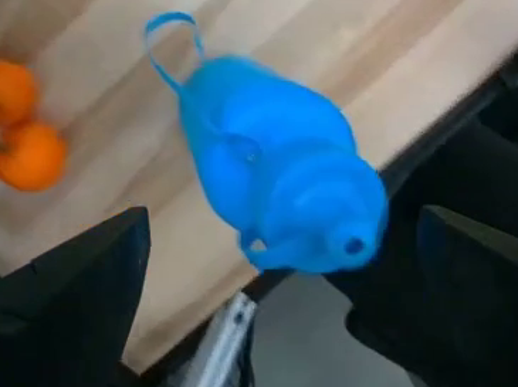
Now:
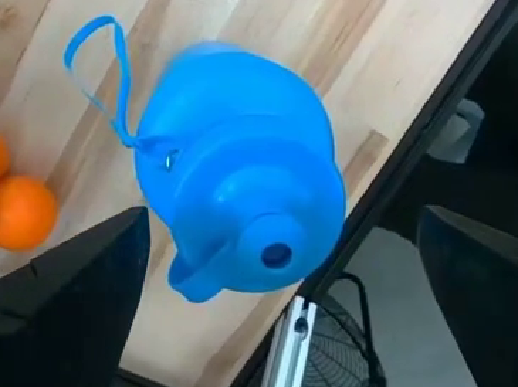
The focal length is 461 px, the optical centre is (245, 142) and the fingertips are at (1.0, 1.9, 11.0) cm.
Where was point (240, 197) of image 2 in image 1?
[322, 200]
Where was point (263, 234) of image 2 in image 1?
[346, 231]
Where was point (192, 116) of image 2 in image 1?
[259, 126]
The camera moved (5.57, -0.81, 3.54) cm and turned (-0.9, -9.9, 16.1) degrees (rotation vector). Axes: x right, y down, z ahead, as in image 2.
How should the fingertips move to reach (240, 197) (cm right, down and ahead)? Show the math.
Same point in image 1: (322, 200)
Lens distortion: small
With the camera's turn undone = (322, 200) rotated by (0.9, 9.9, -16.1) degrees = (419, 159)
Shift in x = 419 - 240 = 179 px
Pixels from centre = 419 - 245 = 174 px
Depth = (focal length * move right - pixels from centre * move ahead) / shift = (461 * 5.57 - 174 * 3.54) / 179 = (2567.77 - 615.96) / 179 = 1951.81 / 179 = 10.9 cm
Right of the camera = (x - centre x) * depth / focal length = (240 - 245) * 10.9 / 461 = -0.1 cm
Down from the camera = (y - centre y) * depth / focal length = (197 - 142) * 10.9 / 461 = 1.3 cm
Offset = (right, down, depth) - fingertips = (-0.1, 1.3, 10.9) - (1.0, 1.9, 11.0) = (-1.1, -0.6, -0.1) cm
Between the fingers? yes
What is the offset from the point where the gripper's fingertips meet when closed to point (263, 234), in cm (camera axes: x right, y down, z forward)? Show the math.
Same point in image 1: (346, 231)
Lens distortion: small
With the camera's turn undone = (346, 231) rotated by (0.9, 9.9, -16.1) degrees = (454, 184)
Shift in x = 454 - 263 = 191 px
Pixels from centre = 454 - 245 = 209 px
Depth = (focal length * move right - pixels from centre * move ahead) / shift = (461 * 5.57 - 209 * 3.54) / 191 = (2567.77 - 739.86) / 191 = 1827.91 / 191 = 9.6 cm
Right of the camera = (x - centre x) * depth / focal length = (263 - 245) * 9.6 / 461 = 0.4 cm
Down from the camera = (y - centre y) * depth / focal length = (234 - 142) * 9.6 / 461 = 1.9 cm
Offset = (right, down, depth) - fingertips = (0.4, 1.9, 9.6) - (1.0, 1.9, 11.0) = (-0.6, 0.0, -1.4) cm
Between the fingers? yes
